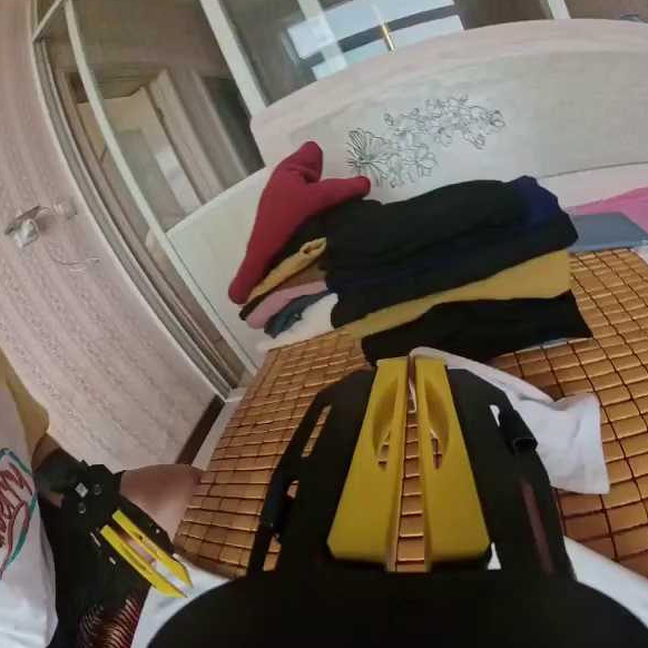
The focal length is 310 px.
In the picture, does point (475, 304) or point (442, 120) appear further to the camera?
point (442, 120)

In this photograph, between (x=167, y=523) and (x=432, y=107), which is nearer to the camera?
(x=167, y=523)

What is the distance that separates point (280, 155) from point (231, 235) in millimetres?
492

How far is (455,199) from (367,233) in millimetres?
129

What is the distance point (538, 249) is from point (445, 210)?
0.414 feet

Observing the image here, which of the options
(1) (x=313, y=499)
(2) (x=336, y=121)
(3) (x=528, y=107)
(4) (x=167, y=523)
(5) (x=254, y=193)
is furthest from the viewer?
(5) (x=254, y=193)

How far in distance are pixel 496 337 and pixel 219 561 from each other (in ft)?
1.601

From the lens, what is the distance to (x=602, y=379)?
0.280 metres

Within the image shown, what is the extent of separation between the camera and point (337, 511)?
63 millimetres

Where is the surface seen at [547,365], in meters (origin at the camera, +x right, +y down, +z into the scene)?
(0.297, 0.052, 0.345)

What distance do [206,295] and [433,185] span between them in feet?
4.076

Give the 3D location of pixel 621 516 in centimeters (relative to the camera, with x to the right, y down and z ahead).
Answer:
(26.2, 17.4, 16.0)

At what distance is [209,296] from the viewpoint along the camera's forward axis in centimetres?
160.6

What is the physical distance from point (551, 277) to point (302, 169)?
1.419 ft

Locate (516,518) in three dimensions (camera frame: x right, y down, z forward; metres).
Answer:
(0.039, 0.042, 0.050)

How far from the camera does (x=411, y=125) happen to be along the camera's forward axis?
2.403 ft

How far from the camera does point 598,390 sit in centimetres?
27.4

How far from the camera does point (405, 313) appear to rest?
0.409 metres

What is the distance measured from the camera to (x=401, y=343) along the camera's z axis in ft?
1.388

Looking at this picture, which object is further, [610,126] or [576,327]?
[610,126]

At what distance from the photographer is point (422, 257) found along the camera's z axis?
1.231 feet

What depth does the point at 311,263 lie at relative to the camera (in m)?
0.593

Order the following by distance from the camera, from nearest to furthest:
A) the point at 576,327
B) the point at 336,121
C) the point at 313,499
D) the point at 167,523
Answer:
the point at 313,499
the point at 576,327
the point at 167,523
the point at 336,121
